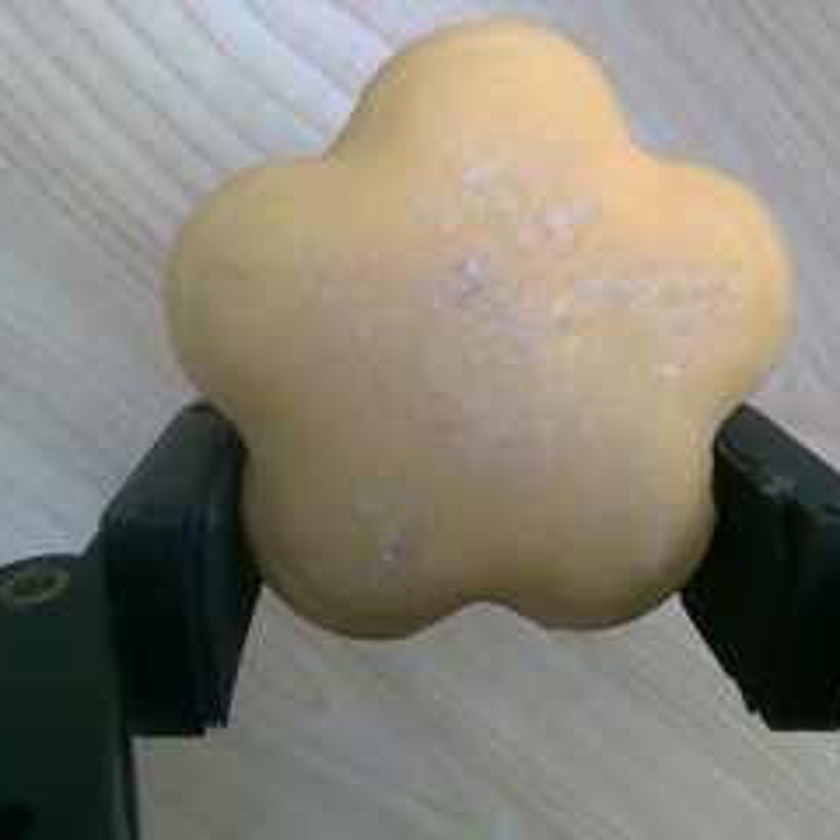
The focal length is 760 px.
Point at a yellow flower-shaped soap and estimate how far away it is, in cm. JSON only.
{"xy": [477, 295], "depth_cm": 6.6}
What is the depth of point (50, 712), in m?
0.053
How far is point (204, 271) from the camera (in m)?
0.067
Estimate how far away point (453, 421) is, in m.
0.068
